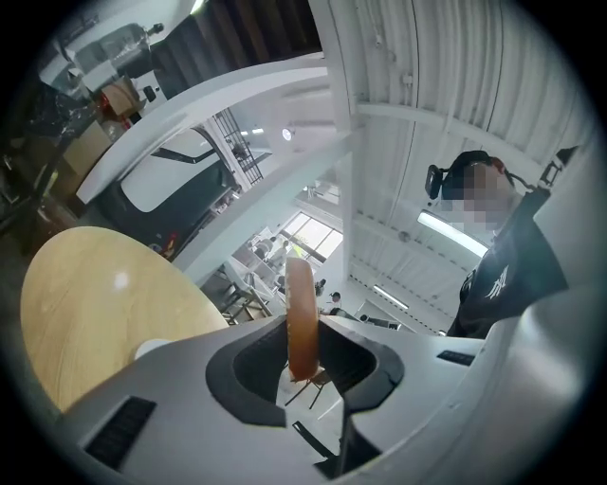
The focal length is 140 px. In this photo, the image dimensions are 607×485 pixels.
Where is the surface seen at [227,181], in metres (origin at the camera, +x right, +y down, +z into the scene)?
(-0.634, -0.512, 1.051)

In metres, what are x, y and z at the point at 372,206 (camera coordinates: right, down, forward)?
(1.105, -0.583, 2.149)

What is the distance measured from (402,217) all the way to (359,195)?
0.73m

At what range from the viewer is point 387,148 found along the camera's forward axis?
1311 mm

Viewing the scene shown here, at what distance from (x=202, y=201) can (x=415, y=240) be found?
2.75 metres

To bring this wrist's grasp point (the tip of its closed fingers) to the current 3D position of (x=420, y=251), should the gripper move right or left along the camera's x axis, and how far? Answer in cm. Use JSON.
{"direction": "right", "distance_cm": 179.6}

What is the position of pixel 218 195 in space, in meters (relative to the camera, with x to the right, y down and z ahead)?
(-0.712, -0.398, 1.065)

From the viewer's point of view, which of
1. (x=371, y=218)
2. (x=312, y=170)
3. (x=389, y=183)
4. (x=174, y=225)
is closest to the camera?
(x=174, y=225)

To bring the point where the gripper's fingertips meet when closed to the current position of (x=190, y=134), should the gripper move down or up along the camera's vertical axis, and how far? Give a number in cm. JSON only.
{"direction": "up", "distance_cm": 81.9}

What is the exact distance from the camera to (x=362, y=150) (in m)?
1.53

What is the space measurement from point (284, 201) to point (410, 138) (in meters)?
1.43

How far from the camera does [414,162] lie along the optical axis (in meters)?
1.20

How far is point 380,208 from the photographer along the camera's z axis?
2.04 metres

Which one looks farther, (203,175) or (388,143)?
(388,143)

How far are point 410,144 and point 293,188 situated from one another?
4.308 feet

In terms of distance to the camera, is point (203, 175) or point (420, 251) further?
point (420, 251)

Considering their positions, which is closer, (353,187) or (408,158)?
(408,158)

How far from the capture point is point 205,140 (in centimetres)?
78.8

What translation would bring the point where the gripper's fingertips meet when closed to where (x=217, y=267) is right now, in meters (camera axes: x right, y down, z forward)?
(-0.623, 0.123, 0.818)

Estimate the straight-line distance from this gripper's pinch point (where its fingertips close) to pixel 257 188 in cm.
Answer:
109.6

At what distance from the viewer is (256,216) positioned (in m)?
1.00

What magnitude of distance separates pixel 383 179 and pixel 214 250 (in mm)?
2021

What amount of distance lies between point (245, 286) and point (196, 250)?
404 mm

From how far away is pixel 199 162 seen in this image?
831mm

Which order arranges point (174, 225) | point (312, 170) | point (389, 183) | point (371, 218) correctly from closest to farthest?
point (174, 225)
point (312, 170)
point (389, 183)
point (371, 218)

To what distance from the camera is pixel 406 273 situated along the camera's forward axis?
252.4 centimetres

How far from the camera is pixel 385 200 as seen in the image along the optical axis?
6.142ft
